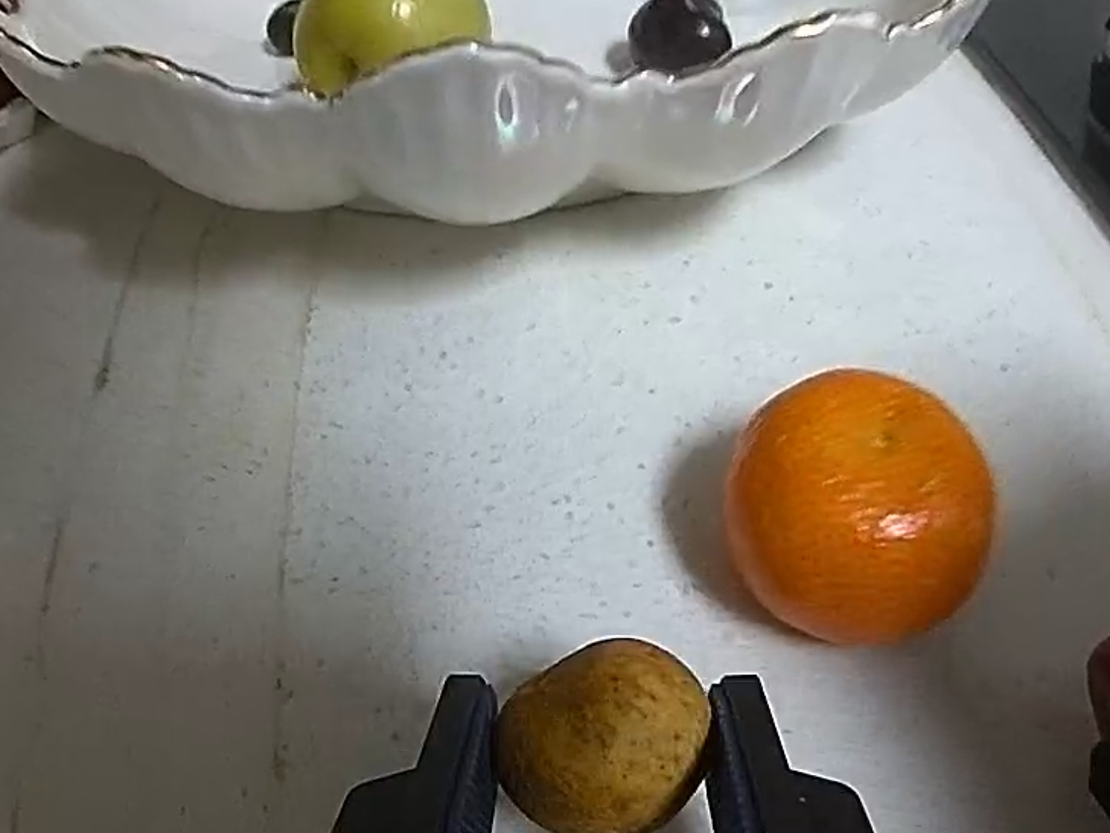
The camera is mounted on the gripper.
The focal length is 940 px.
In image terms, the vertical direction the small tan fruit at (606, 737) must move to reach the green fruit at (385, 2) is up.
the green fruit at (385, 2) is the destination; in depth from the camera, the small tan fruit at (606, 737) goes farther
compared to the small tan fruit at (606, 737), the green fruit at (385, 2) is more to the left in this shot.
